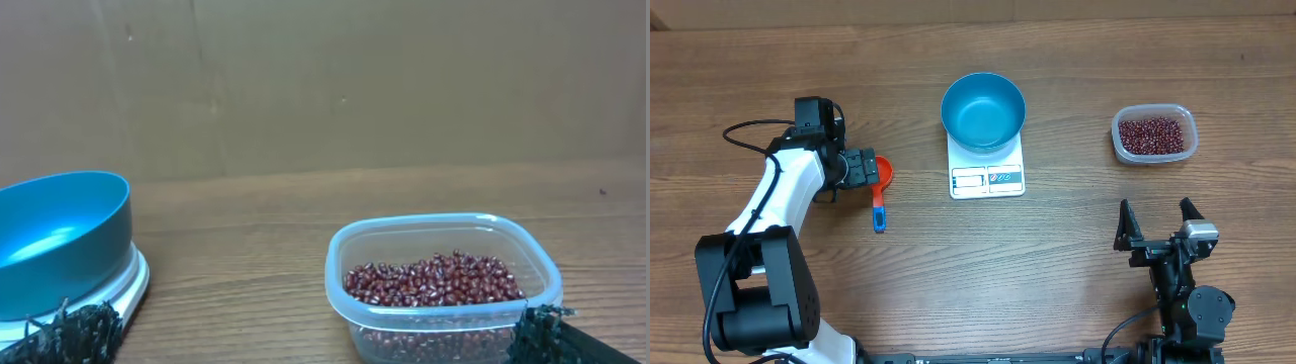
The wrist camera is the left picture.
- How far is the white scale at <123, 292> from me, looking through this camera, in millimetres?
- 366 millimetres
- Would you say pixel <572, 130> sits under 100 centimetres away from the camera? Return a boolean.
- true
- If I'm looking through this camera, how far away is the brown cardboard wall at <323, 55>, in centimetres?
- 56.4 centimetres
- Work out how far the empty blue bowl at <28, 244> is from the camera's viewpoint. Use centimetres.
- 40.4 centimetres
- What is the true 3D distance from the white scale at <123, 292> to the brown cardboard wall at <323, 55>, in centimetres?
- 38.4 centimetres
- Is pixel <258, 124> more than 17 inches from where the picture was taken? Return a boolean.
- true
